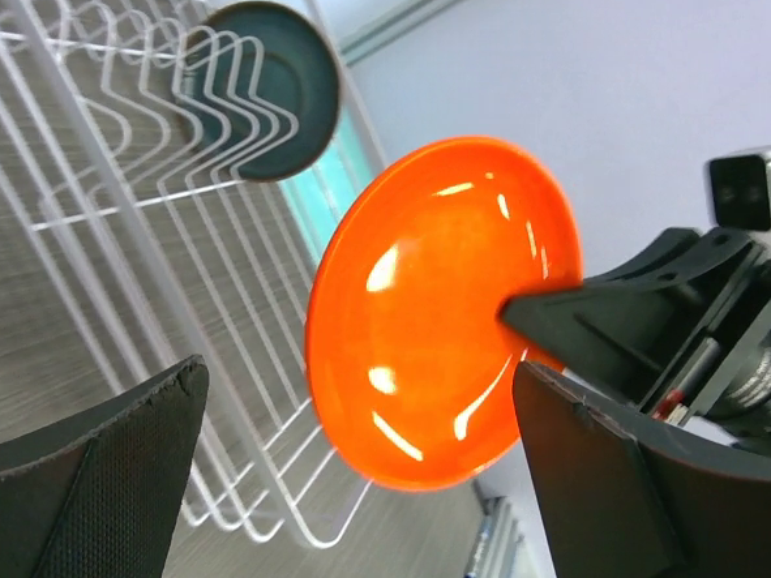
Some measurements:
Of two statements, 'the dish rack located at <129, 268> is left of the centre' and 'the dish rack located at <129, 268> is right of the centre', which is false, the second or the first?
The second.
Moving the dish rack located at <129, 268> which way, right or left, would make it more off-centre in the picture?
Left.
